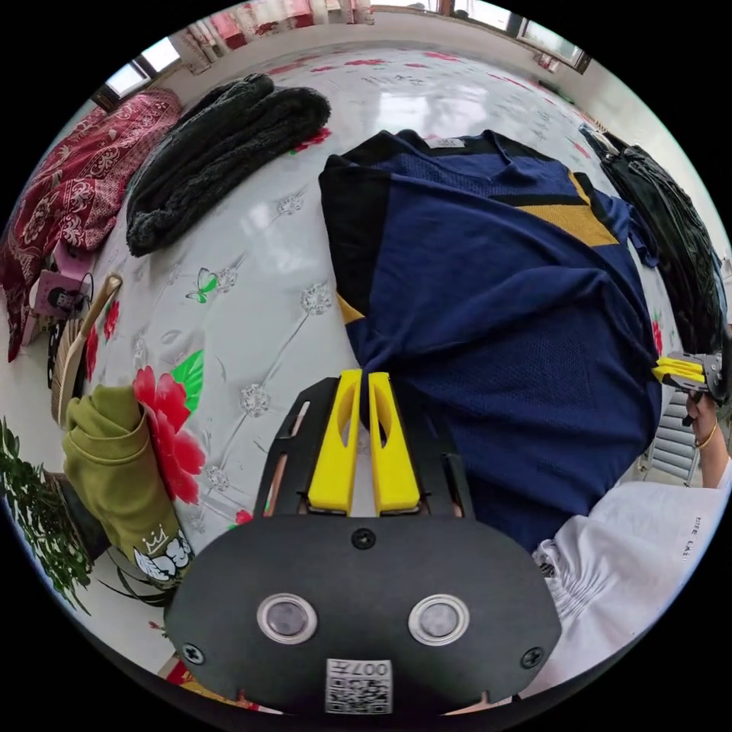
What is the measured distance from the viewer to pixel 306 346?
204 mm

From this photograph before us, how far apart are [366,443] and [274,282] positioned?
191 mm

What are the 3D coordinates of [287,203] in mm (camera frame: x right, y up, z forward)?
(-103, 214, 210)

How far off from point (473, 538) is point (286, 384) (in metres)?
0.198

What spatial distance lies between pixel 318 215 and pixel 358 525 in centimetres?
28.1

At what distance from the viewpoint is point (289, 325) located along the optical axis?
0.674ft

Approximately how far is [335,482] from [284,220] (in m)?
0.278

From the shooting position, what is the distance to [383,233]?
0.195m

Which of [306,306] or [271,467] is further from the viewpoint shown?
[306,306]

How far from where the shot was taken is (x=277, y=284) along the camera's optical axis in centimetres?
20.7

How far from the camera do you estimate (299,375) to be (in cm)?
20.4

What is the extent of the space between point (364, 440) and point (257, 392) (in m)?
0.121

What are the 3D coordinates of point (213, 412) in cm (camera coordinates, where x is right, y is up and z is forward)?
(-17.8, -4.5, 20.7)

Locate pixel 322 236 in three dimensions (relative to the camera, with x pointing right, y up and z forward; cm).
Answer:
(-5.1, 15.0, 20.7)

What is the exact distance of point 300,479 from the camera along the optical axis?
0.065 meters

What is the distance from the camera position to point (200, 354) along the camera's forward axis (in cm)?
20.9

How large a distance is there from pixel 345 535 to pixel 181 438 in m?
0.291

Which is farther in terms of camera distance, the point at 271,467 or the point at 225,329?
the point at 225,329

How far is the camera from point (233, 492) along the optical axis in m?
0.205

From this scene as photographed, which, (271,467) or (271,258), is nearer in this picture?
(271,467)

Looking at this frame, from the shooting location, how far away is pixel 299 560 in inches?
1.56
